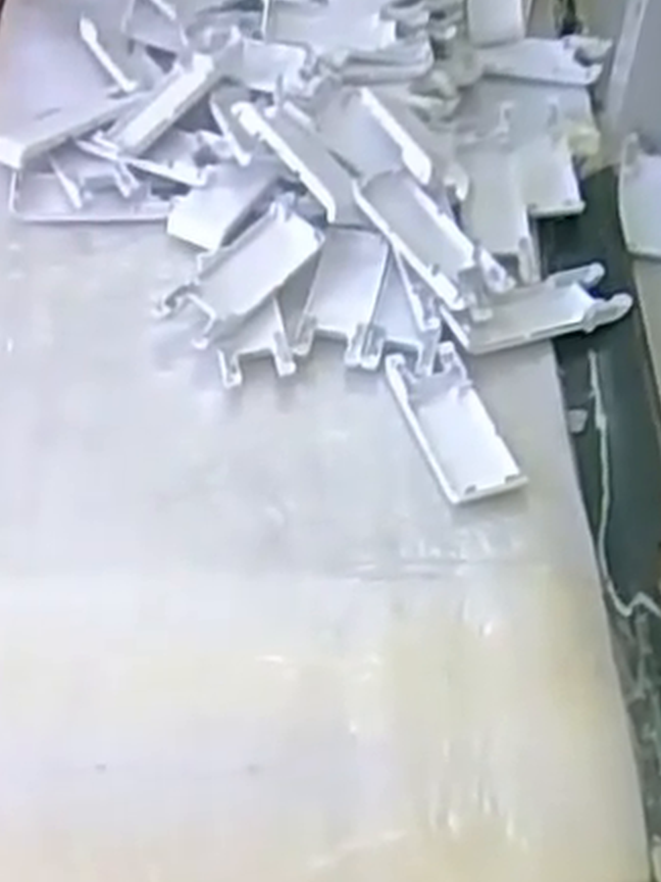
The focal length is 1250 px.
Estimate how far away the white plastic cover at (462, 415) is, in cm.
66.3
